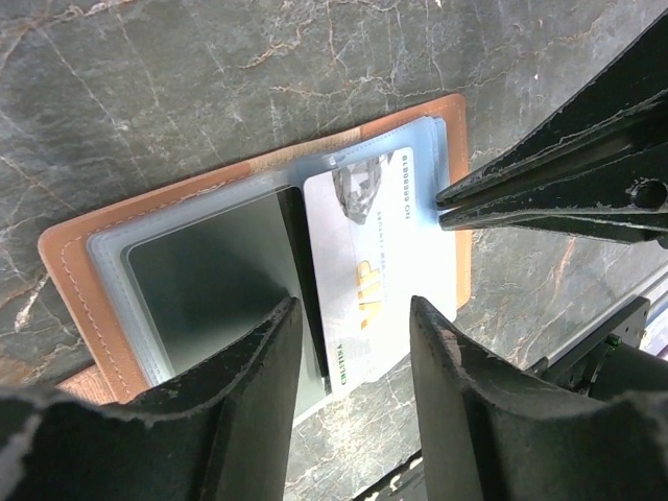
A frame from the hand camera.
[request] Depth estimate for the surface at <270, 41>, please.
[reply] 134 mm
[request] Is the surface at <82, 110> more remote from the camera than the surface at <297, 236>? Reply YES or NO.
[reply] NO
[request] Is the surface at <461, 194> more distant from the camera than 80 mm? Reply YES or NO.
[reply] YES
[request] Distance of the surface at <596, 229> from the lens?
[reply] 165 mm
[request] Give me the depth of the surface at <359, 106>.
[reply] 159 mm
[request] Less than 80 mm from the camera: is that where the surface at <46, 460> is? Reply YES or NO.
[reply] YES
